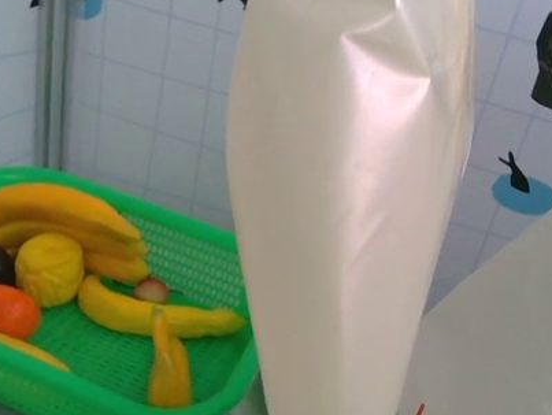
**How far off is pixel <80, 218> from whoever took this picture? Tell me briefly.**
About 0.556 m from the camera.

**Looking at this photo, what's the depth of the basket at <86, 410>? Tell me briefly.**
Somewhere near 0.406 m.

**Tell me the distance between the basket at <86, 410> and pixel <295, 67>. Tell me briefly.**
approx 0.400 m

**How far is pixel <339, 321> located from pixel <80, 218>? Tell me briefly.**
About 0.530 m apart.

